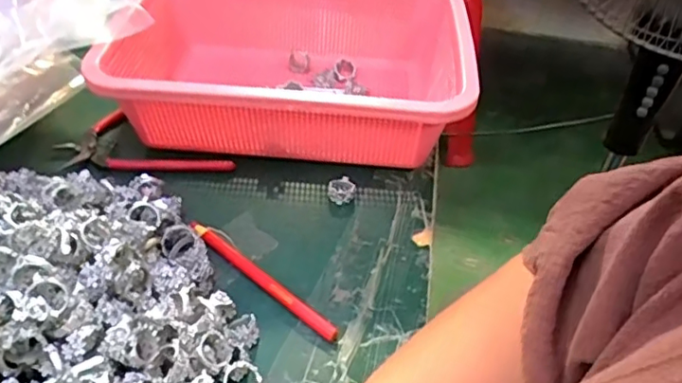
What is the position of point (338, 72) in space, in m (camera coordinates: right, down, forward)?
(-0.002, -0.116, 0.574)

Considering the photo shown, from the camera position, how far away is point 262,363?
36.1 cm

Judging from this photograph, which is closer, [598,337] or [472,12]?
[598,337]

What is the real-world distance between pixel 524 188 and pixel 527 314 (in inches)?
56.39

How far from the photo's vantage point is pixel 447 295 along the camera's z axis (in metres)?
1.342

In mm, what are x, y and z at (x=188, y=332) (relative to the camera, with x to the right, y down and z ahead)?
(-88, 81, 338)

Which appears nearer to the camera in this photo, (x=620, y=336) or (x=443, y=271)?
(x=620, y=336)

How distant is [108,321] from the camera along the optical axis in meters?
0.329

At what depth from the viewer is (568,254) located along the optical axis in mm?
277

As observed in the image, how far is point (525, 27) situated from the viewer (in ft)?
6.973

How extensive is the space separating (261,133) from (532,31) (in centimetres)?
192.5

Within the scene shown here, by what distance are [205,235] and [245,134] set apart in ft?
0.308

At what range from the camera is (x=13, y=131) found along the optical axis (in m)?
0.456

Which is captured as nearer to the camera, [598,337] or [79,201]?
[598,337]

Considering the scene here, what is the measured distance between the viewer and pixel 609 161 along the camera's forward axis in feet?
2.815

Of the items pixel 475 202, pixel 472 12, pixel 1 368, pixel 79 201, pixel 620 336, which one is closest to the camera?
pixel 620 336

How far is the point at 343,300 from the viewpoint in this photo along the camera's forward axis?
0.397 metres

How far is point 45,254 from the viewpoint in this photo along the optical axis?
33.5 cm

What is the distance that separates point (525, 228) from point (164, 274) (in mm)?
1281

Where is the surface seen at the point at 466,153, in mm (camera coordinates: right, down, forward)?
(339, -104, 1584)

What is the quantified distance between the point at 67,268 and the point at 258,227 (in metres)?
0.143

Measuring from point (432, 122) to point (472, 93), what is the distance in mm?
42

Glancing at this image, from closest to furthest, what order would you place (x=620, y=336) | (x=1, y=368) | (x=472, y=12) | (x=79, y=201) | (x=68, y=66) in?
(x=620, y=336), (x=1, y=368), (x=79, y=201), (x=68, y=66), (x=472, y=12)
